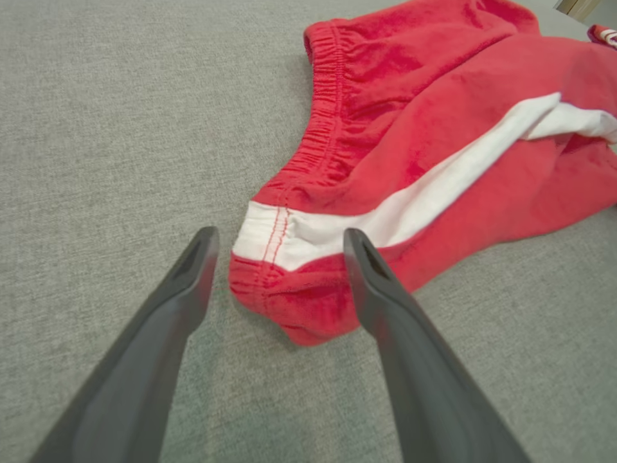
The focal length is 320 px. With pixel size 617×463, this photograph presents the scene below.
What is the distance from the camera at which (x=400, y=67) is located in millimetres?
183

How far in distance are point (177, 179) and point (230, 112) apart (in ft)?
0.18

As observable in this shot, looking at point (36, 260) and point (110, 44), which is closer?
point (36, 260)

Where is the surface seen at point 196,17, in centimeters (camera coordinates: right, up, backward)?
(-8.5, 16.4, -22.3)

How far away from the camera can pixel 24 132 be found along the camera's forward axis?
0.442 feet

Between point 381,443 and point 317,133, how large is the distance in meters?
0.14

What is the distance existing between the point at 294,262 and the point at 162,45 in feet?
0.60

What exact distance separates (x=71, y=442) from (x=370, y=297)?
6.8cm

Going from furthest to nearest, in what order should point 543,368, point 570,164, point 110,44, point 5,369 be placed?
point 570,164, point 110,44, point 543,368, point 5,369

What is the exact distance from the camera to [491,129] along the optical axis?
0.14 meters

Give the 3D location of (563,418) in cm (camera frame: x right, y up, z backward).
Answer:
(11.4, -8.4, -15.0)

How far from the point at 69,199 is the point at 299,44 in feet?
0.62

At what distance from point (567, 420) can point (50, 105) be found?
0.970ft

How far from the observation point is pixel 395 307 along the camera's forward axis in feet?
0.26

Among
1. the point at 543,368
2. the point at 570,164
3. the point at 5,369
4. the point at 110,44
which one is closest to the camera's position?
the point at 5,369

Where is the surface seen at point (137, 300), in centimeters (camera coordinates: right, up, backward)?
(-6.6, -2.7, -11.5)

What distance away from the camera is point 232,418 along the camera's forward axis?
0.355 feet

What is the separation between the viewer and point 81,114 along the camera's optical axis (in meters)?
0.15

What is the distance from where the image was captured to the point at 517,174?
14.7 cm

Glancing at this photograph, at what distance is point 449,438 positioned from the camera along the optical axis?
0.183 ft

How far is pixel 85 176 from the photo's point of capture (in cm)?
13.2

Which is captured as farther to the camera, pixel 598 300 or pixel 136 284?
pixel 598 300
